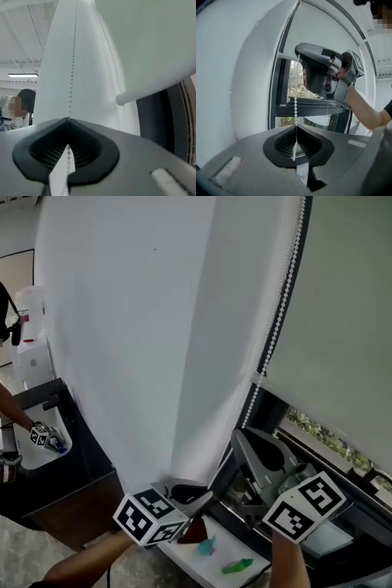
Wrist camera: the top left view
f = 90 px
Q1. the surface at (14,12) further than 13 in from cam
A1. yes

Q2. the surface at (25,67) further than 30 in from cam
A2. yes

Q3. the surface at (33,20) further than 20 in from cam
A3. yes

